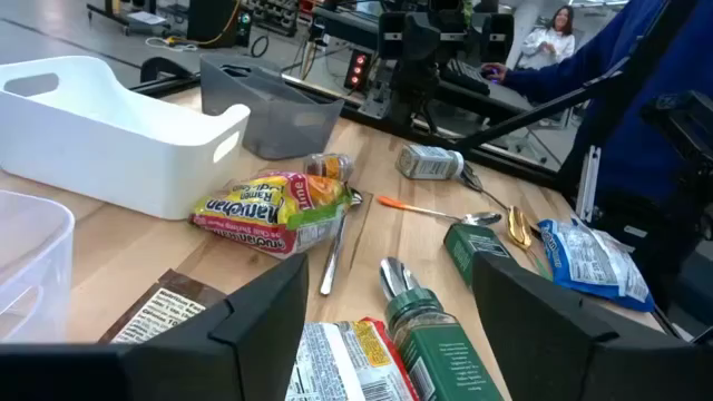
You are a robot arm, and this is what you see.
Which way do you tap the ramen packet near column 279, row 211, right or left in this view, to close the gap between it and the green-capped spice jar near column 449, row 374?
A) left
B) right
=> B
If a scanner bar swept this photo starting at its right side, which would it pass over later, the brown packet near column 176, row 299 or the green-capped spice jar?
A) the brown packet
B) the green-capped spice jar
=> A
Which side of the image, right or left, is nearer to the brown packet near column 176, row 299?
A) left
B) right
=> A
